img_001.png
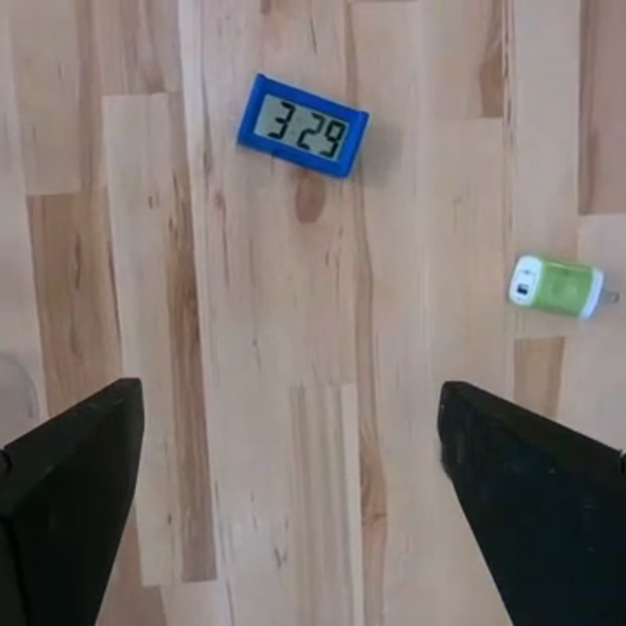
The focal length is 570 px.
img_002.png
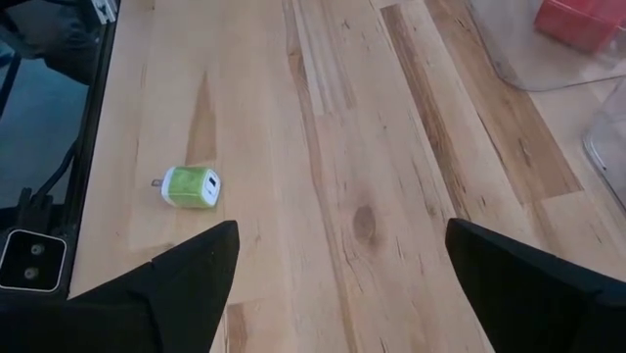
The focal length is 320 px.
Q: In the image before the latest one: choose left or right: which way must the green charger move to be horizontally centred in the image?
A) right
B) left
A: B
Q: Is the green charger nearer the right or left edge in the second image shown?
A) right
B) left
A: B
